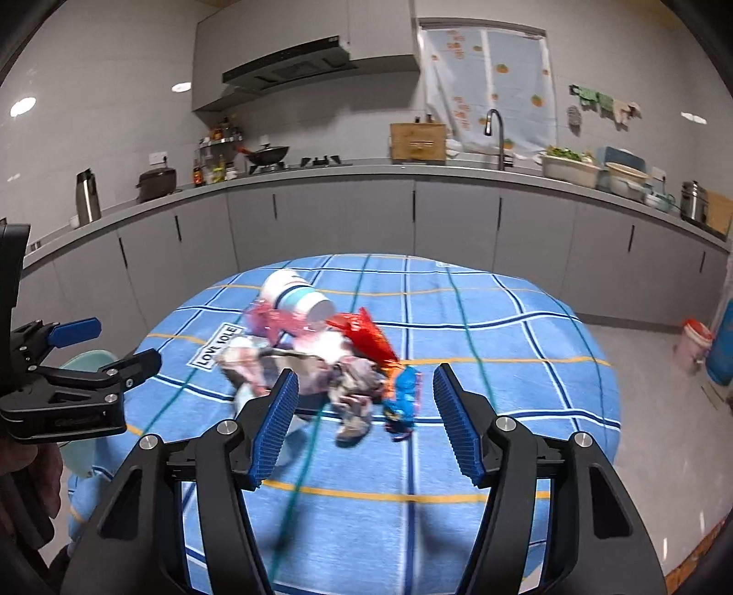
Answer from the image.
The distance between the camera and the blue checked tablecloth located at [495, 348] comes out to 1.0 ft.
The distance between the lens and the blue wrapper located at [403, 394] is 0.7 ft.
The vector from the blue checked tablecloth located at [495, 348] to the blue wrapper located at [403, 394] has a length of 0.5 ft.
The segment joining the counter located at [412, 183] and point [449, 219] has a length of 0.8 ft.
In this image, the depth of the counter located at [412, 183] is roughly 4.3 ft.
Point [353, 399] sits 0.7 ft from the camera.
From the lens, point [284, 134] is about 6.2 ft away.
